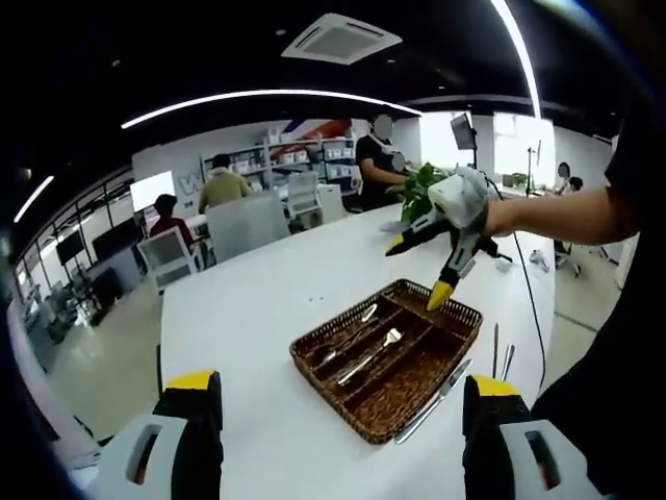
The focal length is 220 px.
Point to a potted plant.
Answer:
[416, 188]

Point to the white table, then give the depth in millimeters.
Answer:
[250, 314], 586 millimeters

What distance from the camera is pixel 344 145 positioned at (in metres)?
5.325

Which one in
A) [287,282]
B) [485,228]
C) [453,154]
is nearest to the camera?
[485,228]

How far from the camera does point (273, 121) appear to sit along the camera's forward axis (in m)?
4.296

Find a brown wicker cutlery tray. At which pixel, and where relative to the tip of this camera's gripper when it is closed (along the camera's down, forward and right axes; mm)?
(332, 397), offset (143, 177, -19)

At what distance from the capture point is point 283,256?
920 millimetres

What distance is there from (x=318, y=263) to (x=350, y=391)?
1.802 ft

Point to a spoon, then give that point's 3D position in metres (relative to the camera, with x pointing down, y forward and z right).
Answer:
(368, 314), at (0.099, 0.514, 0.053)

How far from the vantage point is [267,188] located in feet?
15.820

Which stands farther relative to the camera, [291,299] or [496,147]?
[496,147]

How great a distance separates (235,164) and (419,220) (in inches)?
202.39

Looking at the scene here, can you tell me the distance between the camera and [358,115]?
5087mm

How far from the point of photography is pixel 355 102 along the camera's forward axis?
4638 mm

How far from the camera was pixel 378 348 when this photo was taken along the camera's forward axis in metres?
0.434

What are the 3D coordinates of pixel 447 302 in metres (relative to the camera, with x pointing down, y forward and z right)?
(0.073, 0.487, 0.244)

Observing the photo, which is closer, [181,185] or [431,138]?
[181,185]

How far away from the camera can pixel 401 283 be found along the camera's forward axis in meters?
0.581

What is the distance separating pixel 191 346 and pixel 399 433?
54.3cm

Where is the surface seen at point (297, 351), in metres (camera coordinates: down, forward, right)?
(0.162, 0.421, -0.101)

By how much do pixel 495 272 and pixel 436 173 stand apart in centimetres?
46.7

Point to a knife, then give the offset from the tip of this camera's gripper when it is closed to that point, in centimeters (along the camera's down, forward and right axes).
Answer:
[441, 394], offset (16.7, 19.9, 17.2)

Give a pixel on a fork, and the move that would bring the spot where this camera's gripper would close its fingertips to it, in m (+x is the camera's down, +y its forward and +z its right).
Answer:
(370, 354), offset (0.117, 0.299, 0.052)
